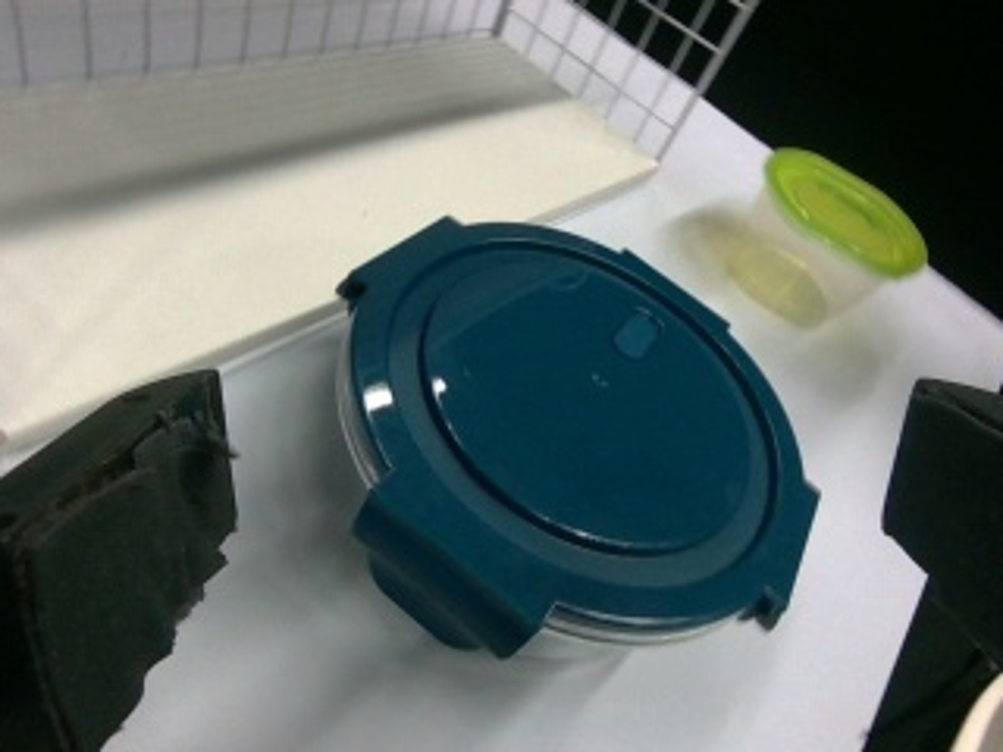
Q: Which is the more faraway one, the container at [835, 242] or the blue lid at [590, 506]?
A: container
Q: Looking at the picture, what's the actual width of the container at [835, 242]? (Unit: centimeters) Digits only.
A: 7.8
